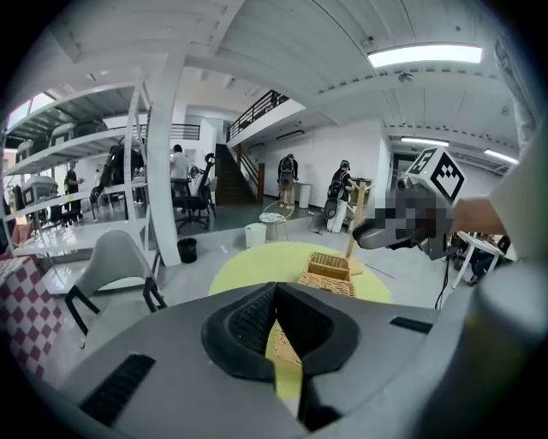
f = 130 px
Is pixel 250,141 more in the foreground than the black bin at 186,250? no
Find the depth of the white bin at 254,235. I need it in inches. approx. 66.9 in
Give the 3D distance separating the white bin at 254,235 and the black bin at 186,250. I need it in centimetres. approx. 89.4 cm
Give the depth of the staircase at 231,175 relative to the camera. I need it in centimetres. approx. 457.1 cm
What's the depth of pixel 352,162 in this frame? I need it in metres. approx. 2.773 m
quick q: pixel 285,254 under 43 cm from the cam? no
